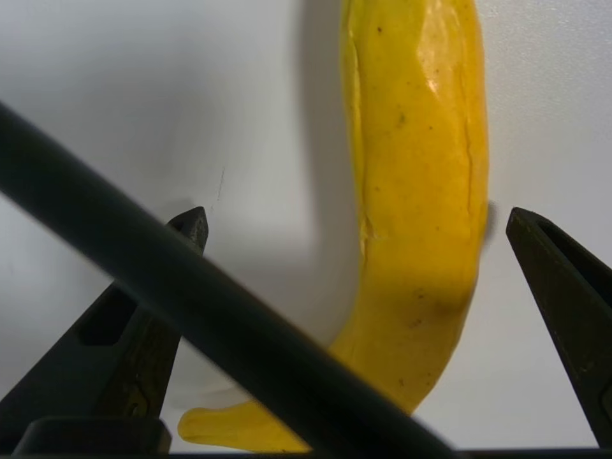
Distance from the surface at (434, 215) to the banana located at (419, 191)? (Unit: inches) 0.3 in
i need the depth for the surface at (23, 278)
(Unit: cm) 16.7 cm
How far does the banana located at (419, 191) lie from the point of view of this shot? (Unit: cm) 9.6 cm
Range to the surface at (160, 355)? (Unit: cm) 8.7 cm
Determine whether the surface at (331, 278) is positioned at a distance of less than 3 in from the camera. no
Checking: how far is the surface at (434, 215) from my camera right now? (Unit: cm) 9.8 cm
